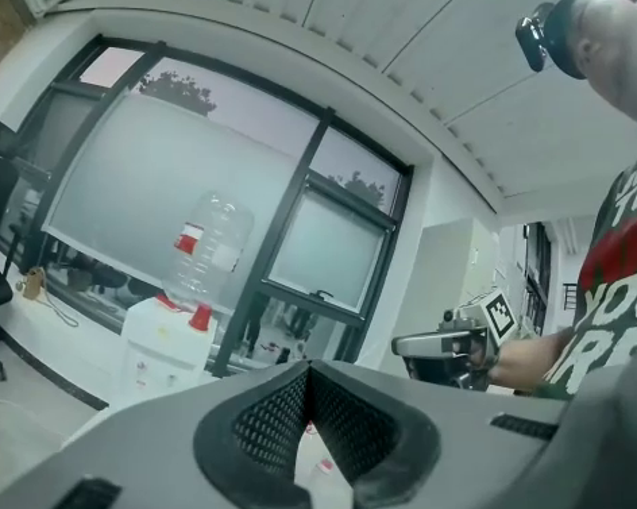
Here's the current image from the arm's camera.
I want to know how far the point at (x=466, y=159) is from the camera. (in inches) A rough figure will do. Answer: 66 in
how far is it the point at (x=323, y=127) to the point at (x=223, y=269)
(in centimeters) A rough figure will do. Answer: 140 cm
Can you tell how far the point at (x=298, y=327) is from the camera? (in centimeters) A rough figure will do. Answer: 141 cm
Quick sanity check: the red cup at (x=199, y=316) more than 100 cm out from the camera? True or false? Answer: false
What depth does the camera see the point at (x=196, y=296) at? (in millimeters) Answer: 633 mm
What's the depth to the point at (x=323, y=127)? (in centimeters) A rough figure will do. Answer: 150 cm
